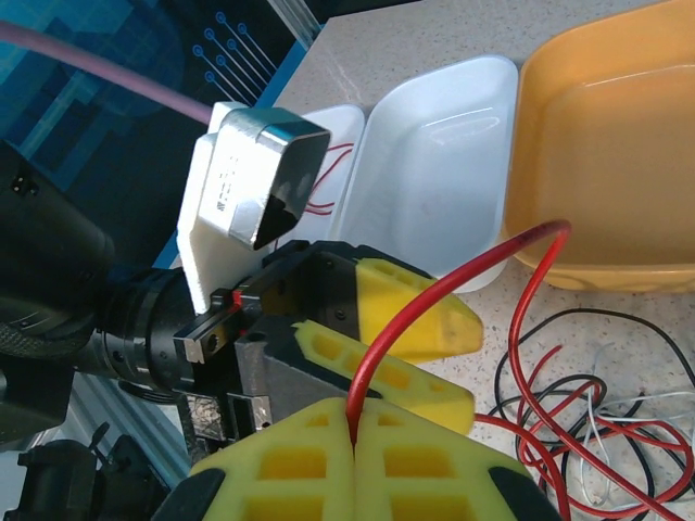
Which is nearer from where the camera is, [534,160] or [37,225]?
[37,225]

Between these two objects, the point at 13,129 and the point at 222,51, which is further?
the point at 222,51

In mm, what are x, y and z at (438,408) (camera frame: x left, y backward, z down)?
(-27, -127, 43)

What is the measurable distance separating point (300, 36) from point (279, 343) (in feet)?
2.774

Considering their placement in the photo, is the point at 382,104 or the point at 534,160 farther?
the point at 382,104

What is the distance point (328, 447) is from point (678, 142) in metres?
0.409

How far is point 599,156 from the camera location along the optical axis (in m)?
0.375

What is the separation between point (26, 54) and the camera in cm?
55.3

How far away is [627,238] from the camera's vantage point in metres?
0.334

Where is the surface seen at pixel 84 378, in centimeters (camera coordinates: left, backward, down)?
(42.6, -67.7, 18.3)

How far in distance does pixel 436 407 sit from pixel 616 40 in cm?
40.3

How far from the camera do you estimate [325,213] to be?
0.534 meters

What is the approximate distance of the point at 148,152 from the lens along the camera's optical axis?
0.692m

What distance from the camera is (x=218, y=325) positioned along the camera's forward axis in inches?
5.86

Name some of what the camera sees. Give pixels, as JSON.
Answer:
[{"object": "red cable", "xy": [456, 284]}]

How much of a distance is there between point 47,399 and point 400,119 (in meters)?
0.428

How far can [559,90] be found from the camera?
412mm

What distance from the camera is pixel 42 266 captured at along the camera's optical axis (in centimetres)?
15.4
